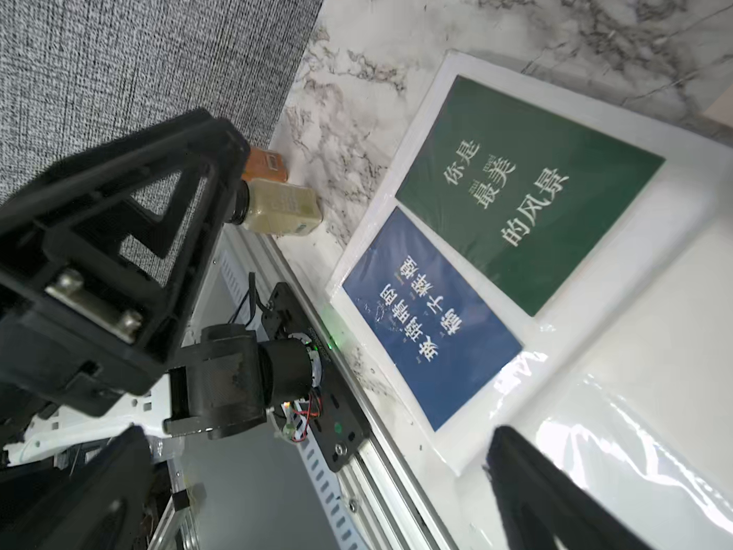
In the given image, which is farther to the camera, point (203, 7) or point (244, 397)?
point (203, 7)

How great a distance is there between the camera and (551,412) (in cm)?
23.2

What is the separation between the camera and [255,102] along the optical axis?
0.498m

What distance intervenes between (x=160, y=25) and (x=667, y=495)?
0.569 metres

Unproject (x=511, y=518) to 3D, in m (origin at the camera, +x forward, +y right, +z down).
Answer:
(0.095, 0.034, 0.055)

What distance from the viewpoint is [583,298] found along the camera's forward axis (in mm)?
221

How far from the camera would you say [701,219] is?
190 millimetres

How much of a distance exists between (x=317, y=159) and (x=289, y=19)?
20.6 cm

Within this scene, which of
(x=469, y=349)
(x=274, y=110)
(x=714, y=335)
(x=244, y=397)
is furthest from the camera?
(x=274, y=110)

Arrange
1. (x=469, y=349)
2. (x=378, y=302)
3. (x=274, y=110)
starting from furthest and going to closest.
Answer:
(x=274, y=110), (x=378, y=302), (x=469, y=349)

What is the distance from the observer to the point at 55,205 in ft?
0.287

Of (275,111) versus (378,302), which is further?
(275,111)

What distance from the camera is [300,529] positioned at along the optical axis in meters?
0.414

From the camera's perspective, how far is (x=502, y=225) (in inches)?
10.04

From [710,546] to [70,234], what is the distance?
0.288m

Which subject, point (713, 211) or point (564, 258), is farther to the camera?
point (564, 258)

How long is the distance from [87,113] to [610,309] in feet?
1.803

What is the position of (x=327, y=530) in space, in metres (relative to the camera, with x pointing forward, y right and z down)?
(0.383, -0.044, 0.249)

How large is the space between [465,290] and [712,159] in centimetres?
13.9

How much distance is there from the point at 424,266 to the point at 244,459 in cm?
40.4

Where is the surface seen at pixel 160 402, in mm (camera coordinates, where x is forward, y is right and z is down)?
(274, -169, 97)

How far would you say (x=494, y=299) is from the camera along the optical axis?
0.256m

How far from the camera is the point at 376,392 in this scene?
341 millimetres
